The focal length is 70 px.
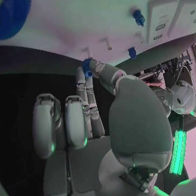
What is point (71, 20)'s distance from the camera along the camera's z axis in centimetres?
6.9

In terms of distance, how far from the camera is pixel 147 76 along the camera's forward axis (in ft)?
4.09

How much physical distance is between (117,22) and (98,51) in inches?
2.81

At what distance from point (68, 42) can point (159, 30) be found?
18.2 cm

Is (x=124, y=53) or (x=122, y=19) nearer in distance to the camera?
(x=122, y=19)

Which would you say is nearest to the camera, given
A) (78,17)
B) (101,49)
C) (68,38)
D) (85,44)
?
(78,17)

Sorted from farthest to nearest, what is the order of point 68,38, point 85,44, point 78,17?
point 85,44 → point 68,38 → point 78,17

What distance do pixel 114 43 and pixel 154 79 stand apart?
163.3 centimetres

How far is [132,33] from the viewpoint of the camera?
11.3 centimetres

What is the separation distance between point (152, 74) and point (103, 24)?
1580 millimetres

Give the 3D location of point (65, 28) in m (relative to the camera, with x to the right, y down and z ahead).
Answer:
(-0.044, -0.073, 0.076)

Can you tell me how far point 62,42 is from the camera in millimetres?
96

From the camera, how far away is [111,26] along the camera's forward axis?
93 millimetres

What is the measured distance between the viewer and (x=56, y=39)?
8.6 cm

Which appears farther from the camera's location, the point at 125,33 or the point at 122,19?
the point at 125,33

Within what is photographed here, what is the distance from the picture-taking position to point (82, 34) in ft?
0.32

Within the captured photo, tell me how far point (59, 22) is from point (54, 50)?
0.161 feet

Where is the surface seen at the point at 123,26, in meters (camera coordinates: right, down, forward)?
(0.041, -0.097, 0.096)

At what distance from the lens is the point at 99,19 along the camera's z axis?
78 mm

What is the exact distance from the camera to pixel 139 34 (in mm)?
117

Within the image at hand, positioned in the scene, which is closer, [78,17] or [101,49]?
[78,17]

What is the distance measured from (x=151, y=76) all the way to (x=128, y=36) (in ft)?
5.02

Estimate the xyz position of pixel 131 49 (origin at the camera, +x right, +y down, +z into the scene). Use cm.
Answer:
(8.6, -10.2, 16.5)
